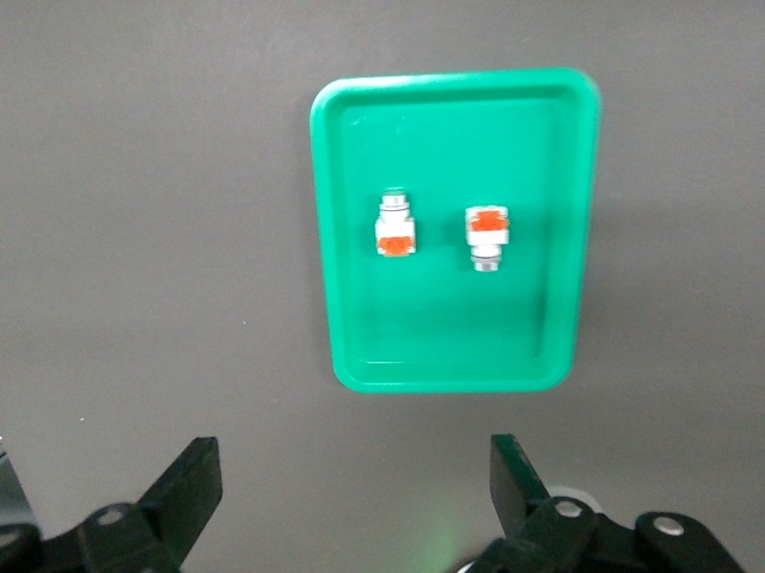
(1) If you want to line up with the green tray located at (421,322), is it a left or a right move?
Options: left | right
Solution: right
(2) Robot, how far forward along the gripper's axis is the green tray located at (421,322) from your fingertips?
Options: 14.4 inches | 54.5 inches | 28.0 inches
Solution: 14.4 inches
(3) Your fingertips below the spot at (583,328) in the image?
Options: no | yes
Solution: yes
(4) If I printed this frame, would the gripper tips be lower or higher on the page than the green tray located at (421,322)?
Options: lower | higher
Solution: lower
